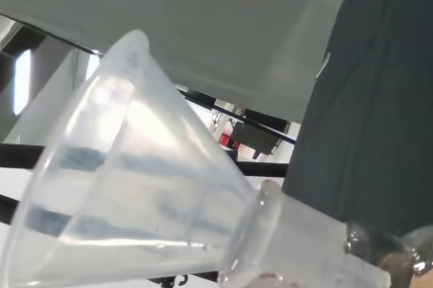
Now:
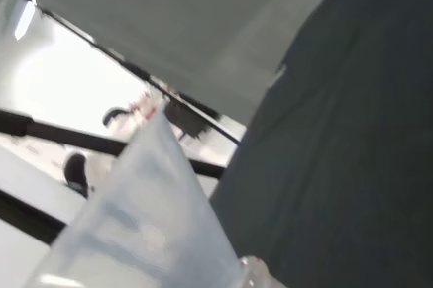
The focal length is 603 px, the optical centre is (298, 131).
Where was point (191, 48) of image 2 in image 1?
[244, 63]
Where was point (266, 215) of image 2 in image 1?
[329, 192]
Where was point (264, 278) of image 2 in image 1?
[277, 197]
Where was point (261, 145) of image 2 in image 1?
[317, 131]
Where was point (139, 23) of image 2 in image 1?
[190, 49]
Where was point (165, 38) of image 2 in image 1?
[217, 58]
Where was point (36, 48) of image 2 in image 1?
hidden
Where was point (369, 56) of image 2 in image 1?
[402, 14]
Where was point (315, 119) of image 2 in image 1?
[362, 90]
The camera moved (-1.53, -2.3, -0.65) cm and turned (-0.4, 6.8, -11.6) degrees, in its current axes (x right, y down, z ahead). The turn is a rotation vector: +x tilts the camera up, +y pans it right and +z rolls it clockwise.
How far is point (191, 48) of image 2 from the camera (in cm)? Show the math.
Match in image 1: (244, 63)
Lens distortion: small
Without the rotation = (244, 63) rotated by (0.4, -6.8, 11.6) degrees = (187, 41)
Parallax in y = 41 - 48 = -7 px, too small to triangulate
Depth: about 190.6 cm
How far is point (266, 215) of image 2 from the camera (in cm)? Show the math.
Match in image 1: (329, 192)
Lens distortion: small
Without the rotation = (329, 192) rotated by (0.4, -6.8, 11.6) degrees = (245, 186)
Parallax in y = 186 - 215 = -29 px
Pixels from centre = 186 - 131 = 55 px
Depth = (focal length * move down - pixels from centre * move ahead) / parallax = (603 * (-2.3) - 55 * (-0.65)) / (-29) = (-1386.9 - (-35.75)) / (-29) = -1351.15 / (-29) = 46.6 cm
